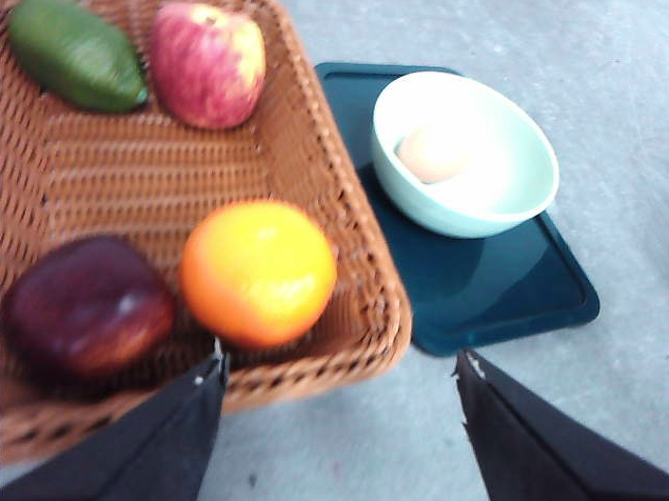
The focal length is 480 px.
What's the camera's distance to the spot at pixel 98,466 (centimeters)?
7.7 centimeters.
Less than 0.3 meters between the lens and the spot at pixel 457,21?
No.
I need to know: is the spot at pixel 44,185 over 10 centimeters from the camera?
Yes.
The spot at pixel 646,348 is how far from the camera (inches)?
14.0 inches.
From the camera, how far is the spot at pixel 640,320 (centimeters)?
36.9 centimeters.
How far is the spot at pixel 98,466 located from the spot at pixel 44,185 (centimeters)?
24.7 centimeters.
